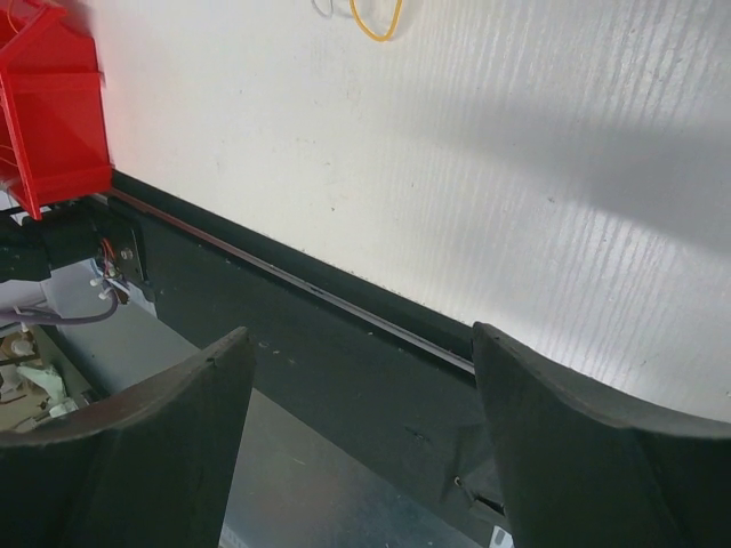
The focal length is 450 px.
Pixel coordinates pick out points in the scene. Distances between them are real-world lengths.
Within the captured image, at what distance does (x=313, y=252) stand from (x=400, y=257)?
73 mm

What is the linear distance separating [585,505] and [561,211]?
0.153m

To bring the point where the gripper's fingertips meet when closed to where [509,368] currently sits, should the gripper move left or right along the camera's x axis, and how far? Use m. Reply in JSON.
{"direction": "right", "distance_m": 0.037}

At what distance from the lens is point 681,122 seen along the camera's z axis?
0.535ft

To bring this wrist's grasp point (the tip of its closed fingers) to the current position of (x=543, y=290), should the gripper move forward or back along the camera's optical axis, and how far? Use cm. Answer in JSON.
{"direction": "forward", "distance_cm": 7.1}

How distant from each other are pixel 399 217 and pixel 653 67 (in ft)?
0.443

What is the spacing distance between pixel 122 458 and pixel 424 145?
0.200m

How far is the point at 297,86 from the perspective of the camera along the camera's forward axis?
0.870 feet

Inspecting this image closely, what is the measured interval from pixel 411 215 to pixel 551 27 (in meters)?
0.110

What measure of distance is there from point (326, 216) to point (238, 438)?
0.184 meters

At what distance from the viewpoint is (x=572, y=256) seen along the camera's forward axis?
0.205 m

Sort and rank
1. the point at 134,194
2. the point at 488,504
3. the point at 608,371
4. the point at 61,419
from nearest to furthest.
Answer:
the point at 61,419
the point at 608,371
the point at 488,504
the point at 134,194

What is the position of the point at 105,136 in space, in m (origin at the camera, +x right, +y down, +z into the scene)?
(-0.256, -0.141, 0.433)

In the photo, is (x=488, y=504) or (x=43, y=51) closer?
(x=488, y=504)

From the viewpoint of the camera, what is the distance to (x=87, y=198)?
499 mm

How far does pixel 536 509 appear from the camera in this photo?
3.77 inches

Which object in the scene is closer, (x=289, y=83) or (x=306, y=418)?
(x=289, y=83)

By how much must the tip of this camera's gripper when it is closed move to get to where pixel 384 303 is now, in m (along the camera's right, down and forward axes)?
(0.013, -0.003, 0.142)

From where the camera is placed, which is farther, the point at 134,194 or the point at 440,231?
the point at 134,194

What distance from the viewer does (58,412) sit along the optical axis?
0.799 meters

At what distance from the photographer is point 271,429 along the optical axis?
440 mm

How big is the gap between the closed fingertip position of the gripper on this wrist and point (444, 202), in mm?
112

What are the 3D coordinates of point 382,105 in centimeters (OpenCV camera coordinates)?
(0.8, -9.3, 23.6)

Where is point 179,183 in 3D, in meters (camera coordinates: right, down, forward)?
(-0.162, -0.084, 0.383)

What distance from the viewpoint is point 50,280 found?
71.3 centimetres

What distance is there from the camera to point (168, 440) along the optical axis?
0.084 metres

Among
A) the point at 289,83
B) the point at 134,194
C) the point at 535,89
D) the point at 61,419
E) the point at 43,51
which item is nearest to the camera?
the point at 61,419
